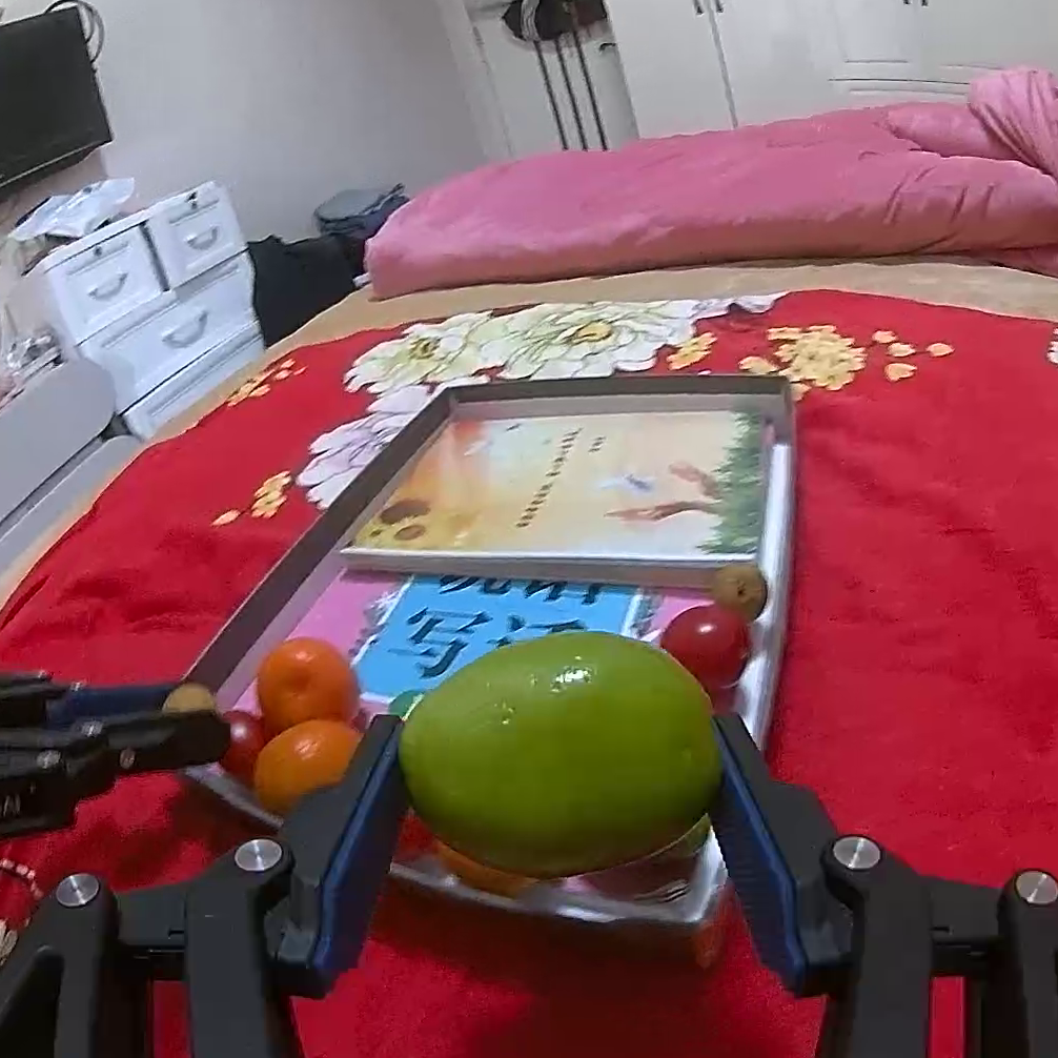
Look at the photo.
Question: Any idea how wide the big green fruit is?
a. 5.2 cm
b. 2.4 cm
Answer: a. 5.2 cm

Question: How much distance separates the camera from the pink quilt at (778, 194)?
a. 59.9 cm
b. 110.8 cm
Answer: a. 59.9 cm

